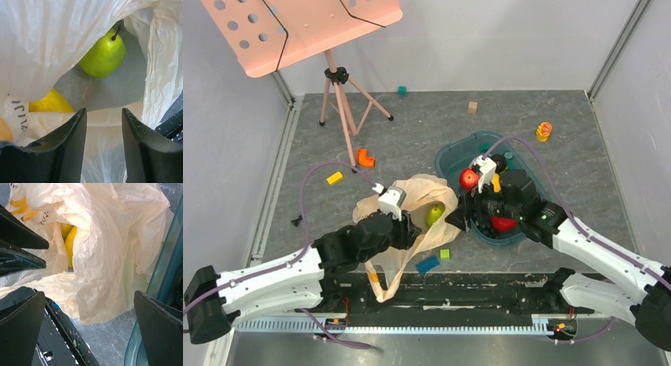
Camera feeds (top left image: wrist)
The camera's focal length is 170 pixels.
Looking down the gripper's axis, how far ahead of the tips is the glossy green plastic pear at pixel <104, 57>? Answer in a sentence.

Only counting the approach direction, the glossy green plastic pear at pixel <104, 57> is forward of the fingertip plane by 3.1 in.

